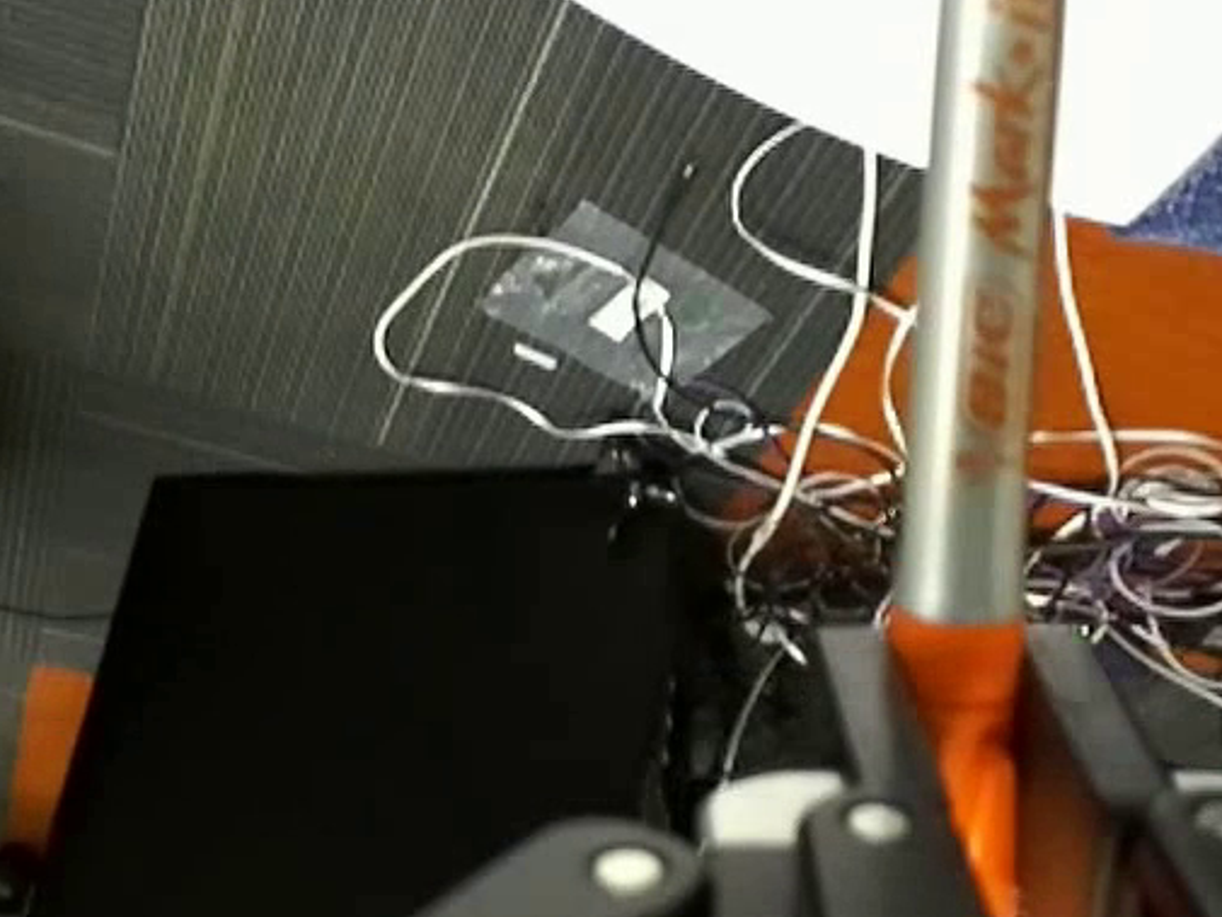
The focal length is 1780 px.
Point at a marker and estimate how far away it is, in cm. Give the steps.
Location: (995, 209)
Edge pixels: (916, 307), (1037, 313)
Apparent size = √((1037 − 916)² + (313 − 307)²) = 121 px
True size ≈ 1.0 cm
Depth = focal length × true size / apparent size = 1780 × 1.0 / 121 = 14.7 cm
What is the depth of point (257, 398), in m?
1.726
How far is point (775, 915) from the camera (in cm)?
12.5
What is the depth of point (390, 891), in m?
1.518
